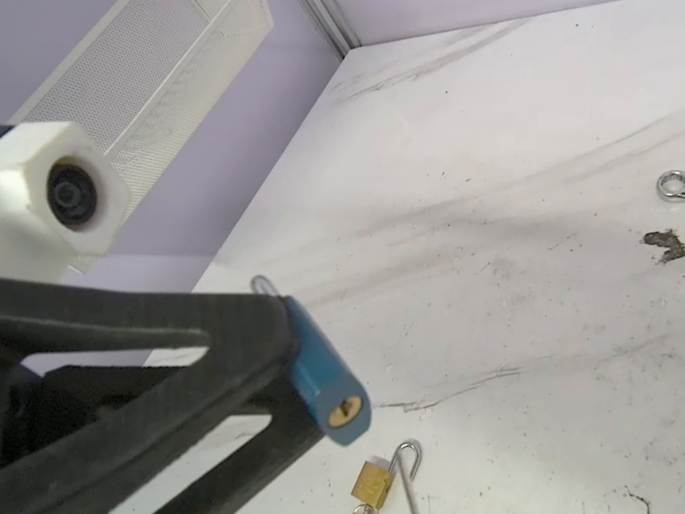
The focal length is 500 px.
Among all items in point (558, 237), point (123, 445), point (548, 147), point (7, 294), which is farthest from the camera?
point (548, 147)

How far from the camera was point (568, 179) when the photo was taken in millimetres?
400

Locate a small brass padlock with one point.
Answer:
[373,485]

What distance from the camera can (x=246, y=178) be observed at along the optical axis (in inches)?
29.46

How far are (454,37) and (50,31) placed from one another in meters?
0.433

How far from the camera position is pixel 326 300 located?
501mm

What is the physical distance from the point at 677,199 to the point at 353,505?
1.024 feet

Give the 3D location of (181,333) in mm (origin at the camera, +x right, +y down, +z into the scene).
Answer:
(-31, 15, 106)

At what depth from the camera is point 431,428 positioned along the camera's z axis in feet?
1.149

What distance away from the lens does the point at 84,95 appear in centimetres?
59.3

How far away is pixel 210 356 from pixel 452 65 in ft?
1.889

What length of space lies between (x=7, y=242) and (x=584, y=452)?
0.288 meters

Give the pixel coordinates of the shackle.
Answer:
(262, 288)

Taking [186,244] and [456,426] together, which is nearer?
[456,426]

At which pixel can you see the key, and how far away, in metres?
(418, 507), 0.322 metres

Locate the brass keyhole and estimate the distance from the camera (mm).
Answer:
(340, 414), 105 mm

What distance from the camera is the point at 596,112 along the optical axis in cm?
42.2

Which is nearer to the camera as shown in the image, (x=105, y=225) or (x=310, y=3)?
(x=105, y=225)

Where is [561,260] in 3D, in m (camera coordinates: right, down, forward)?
(0.168, 0.002, 0.361)

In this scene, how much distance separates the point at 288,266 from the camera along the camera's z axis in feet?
1.865

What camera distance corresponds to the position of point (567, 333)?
325mm
